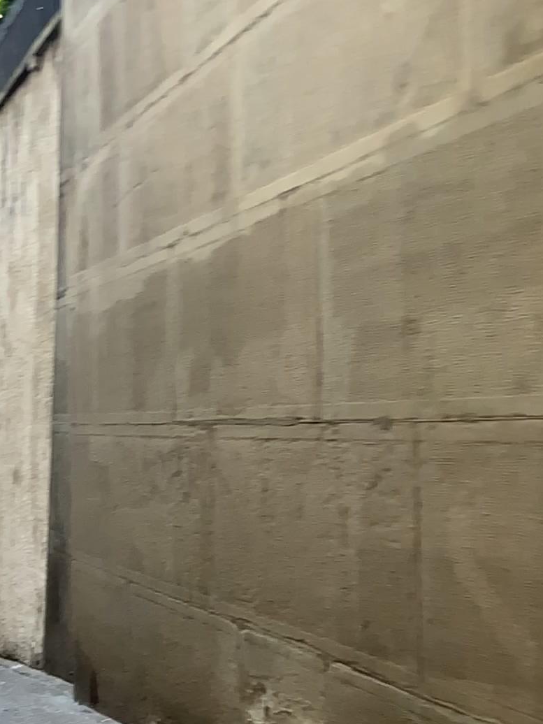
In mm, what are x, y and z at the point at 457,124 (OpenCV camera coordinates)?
(546, -698, 3425)

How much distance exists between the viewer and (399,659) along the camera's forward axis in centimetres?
371

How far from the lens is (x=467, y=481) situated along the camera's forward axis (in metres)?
3.36

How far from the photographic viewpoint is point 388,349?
3755 mm

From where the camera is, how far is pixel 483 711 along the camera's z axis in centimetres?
328

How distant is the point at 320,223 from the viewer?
4.18 metres

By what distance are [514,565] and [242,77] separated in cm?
259

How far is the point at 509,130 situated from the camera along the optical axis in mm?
3199

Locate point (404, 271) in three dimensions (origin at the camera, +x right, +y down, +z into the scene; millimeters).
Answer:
(427, -288, 3667)

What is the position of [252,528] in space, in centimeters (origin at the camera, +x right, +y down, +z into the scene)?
(-8, 71, 476)

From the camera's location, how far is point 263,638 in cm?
468

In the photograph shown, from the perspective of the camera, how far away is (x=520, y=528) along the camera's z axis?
3.13m

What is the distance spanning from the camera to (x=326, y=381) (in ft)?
13.6
